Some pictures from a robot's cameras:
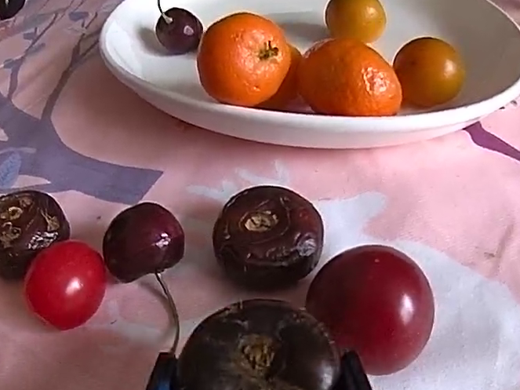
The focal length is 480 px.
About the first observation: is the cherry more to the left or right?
Left
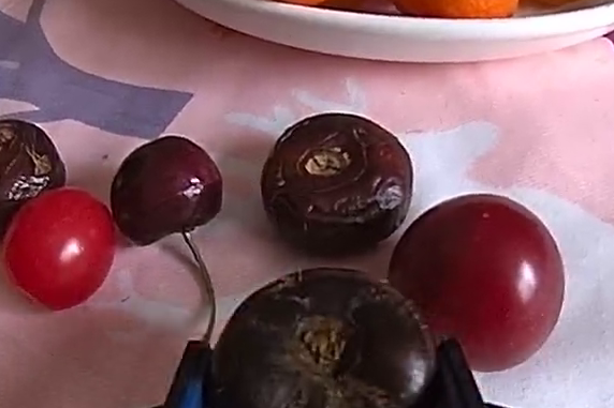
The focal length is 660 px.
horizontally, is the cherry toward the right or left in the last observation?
Left
